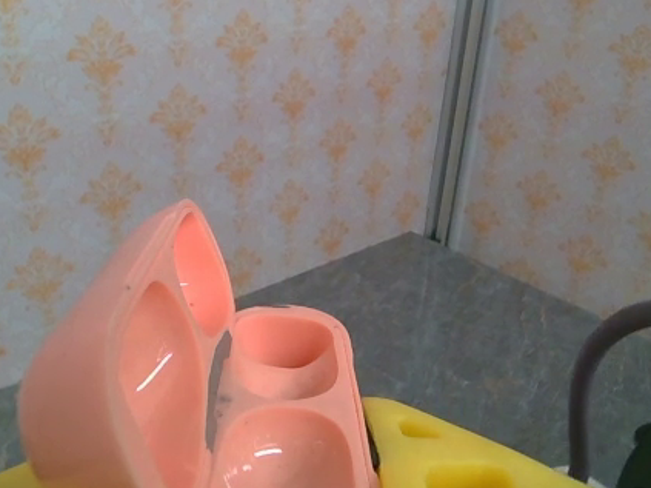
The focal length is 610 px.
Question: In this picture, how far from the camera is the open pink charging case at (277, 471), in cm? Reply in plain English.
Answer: That's 7.2 centimetres.

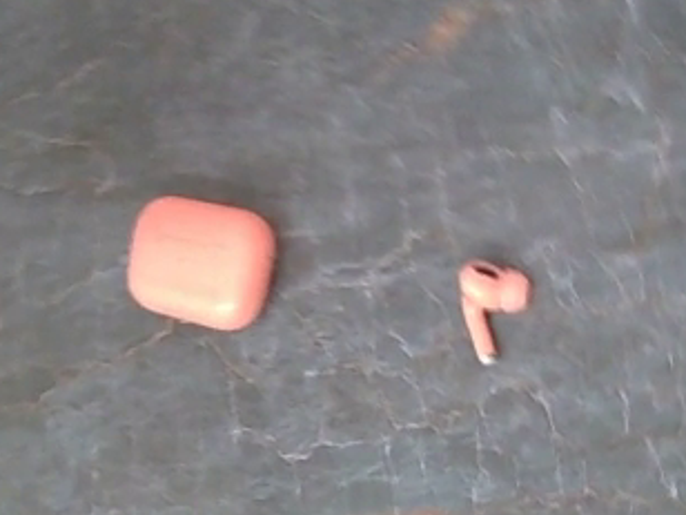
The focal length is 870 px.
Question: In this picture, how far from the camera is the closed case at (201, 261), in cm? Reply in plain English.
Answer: That's 32.0 centimetres.

